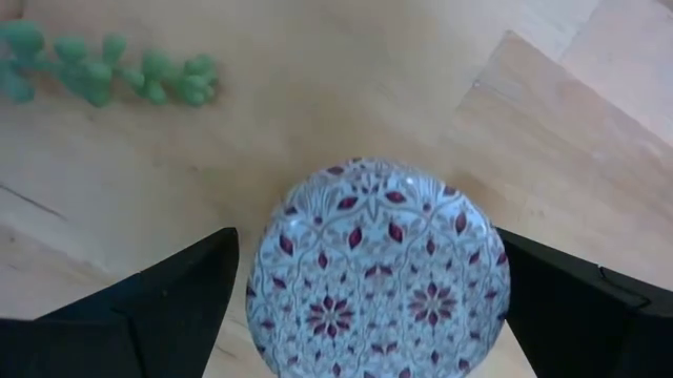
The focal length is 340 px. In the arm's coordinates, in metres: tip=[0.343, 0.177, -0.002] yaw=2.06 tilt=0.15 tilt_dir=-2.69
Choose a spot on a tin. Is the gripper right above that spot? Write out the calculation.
Tin: at (379, 267)
Going straight down, the gripper lands at: (367, 245)
Error right in the picture ≈ -0.002 m
Error up in the picture ≈ 0.010 m (measured parallel to the ground, though from here the point appears below the landing spot)
Picture right, in the arm's axes = (cos(yaw), sin(yaw)) = (cos(2.06), sin(2.06)) = (-0.470, 0.883)
Picture up, in the arm's axes = (-sin(yaw), cos(yaw)) = (-0.883, -0.470)
Move = error right · picture right + error up · picture up = -0.002 · (-0.470, 0.883) + 0.010 · (-0.883, -0.470) = (-0.008, -0.006) m
New position = tip + move = (0.343, 0.177) + (-0.008, -0.006) = (0.335, 0.171) m
Length of the move = √((-0.008)² + (-0.006)²) = 0.010 m
Lined up (within 0.02 m)? 0.010 < 0.02, so yes
